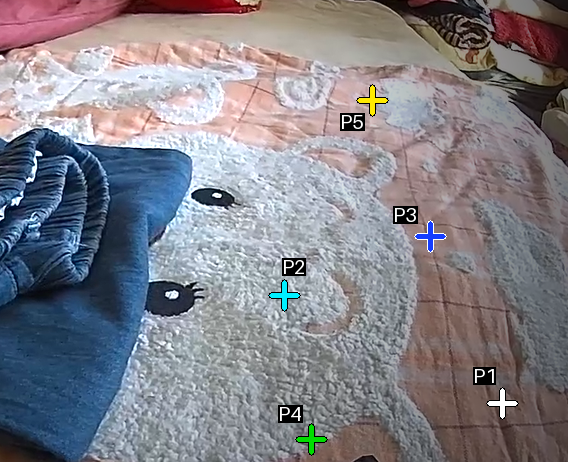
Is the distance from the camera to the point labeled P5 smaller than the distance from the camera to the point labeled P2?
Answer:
no
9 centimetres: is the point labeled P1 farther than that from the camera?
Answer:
yes
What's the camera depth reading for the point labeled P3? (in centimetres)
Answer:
approx. 31.3 centimetres
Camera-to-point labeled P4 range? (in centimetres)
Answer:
approx. 18.7 centimetres
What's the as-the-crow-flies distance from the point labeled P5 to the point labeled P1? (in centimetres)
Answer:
approx. 41.0 centimetres
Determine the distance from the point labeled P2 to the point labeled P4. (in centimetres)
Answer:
approx. 8.0 centimetres
